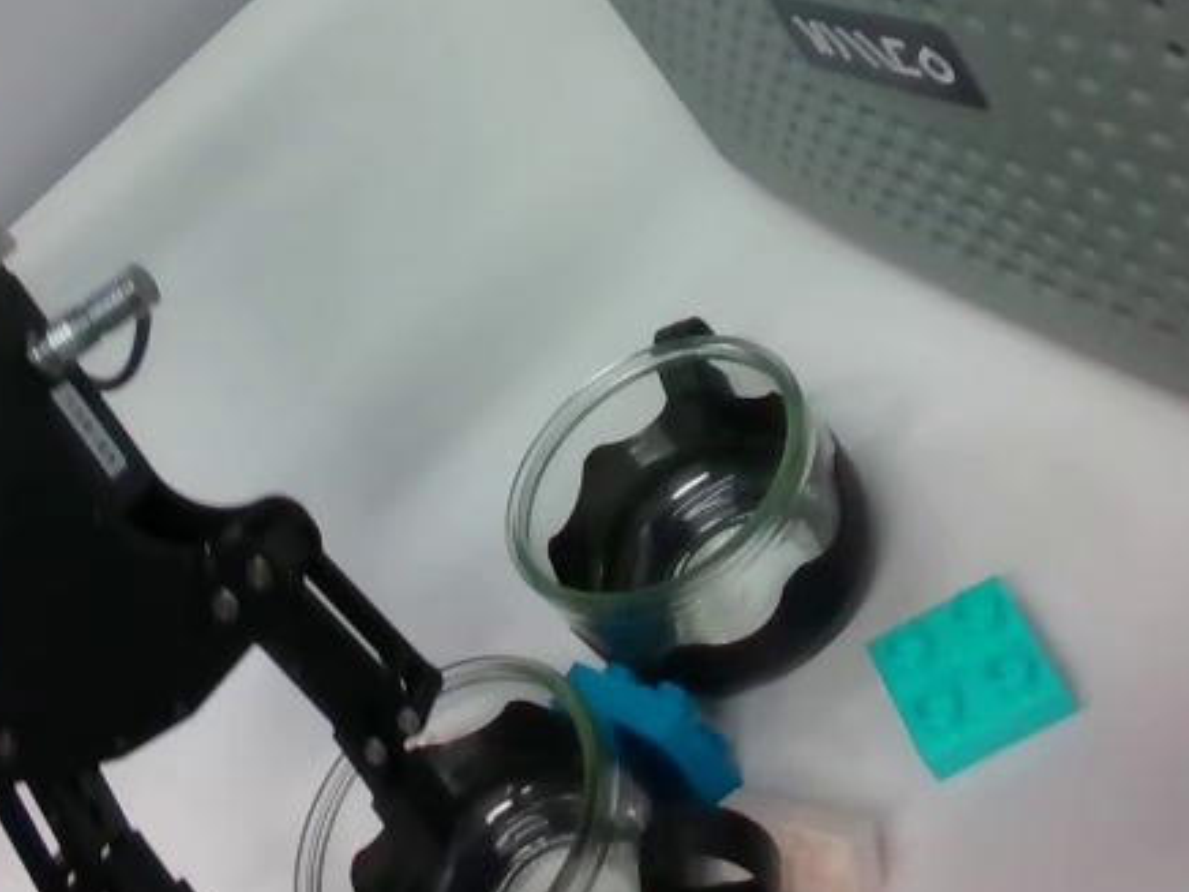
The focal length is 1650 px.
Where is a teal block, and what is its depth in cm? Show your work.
Location: (974, 683)
Endpoints: (935, 606), (1007, 747)
Apparent span = √((1007 - 935)² + (747 - 606)²) = 158 px
Real span ≈ 3.1 cm
Distance from the camera = focal length · real span / apparent span = 1650 · 3.1 / 158 = 32.4 cm
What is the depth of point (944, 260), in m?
0.367
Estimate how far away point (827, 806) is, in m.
0.342
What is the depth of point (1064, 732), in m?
0.326
